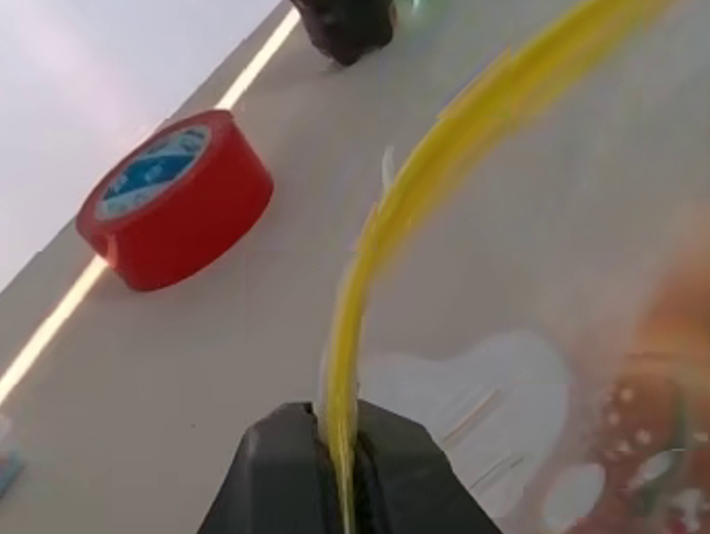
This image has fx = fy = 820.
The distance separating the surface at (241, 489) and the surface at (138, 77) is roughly 854 mm.
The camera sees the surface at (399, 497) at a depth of 71 mm.
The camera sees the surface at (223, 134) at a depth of 450 mm.
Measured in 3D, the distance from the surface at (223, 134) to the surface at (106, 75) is 453 mm.
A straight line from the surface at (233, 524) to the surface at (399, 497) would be 15 mm long.
